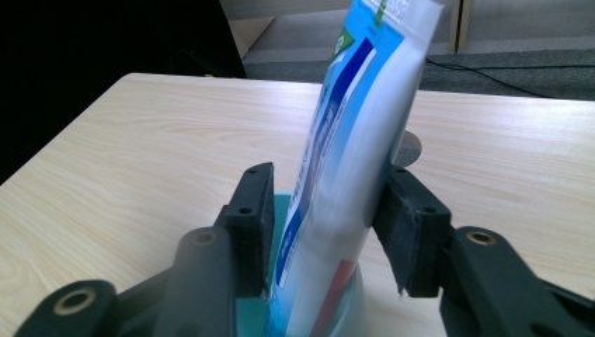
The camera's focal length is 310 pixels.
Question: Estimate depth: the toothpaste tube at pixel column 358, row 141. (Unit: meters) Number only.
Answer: 0.074

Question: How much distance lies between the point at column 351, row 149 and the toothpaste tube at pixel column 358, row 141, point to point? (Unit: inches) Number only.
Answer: 0.1

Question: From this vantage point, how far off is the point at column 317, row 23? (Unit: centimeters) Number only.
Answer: 189.9

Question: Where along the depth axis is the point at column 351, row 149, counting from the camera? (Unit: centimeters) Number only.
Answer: 7.5

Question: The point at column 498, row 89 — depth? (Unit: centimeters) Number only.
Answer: 113.1

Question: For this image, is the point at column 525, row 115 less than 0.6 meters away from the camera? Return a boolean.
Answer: true

